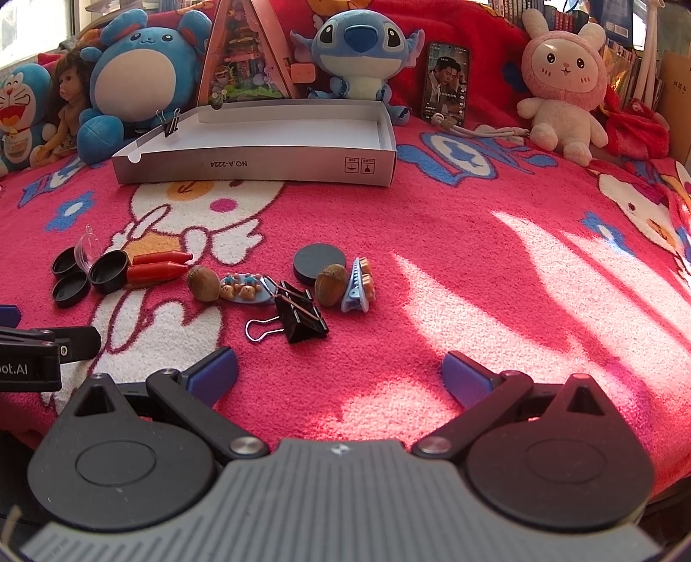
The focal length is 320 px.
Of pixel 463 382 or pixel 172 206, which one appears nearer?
pixel 463 382

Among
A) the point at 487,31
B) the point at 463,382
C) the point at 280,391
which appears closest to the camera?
the point at 463,382

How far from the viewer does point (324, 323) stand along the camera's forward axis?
0.168m

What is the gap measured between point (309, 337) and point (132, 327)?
4.16 inches

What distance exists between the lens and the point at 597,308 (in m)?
0.179

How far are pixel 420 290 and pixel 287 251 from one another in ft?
0.304

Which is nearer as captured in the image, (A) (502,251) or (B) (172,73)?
(A) (502,251)

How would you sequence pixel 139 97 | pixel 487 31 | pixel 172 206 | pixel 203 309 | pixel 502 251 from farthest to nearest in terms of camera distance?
pixel 487 31, pixel 139 97, pixel 172 206, pixel 502 251, pixel 203 309

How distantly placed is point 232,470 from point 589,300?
24.4 cm

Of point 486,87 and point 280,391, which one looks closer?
point 280,391

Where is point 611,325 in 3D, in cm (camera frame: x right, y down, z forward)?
(19.1, 3.6, 16.7)

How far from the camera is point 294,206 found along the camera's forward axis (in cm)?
25.9

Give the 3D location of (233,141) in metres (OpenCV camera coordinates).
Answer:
(-0.141, -0.176, 0.382)

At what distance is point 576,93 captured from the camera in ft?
1.216

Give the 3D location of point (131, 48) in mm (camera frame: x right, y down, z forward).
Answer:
(-340, -366, 338)

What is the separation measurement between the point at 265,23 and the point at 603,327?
1.832 ft

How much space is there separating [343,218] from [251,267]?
84mm

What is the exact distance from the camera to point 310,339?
0.541 feet

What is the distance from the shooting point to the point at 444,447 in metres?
0.056

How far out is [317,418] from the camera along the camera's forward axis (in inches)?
5.17

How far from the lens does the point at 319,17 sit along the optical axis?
0.439 m

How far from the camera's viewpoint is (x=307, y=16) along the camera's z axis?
1.443ft

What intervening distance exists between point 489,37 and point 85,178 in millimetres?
702
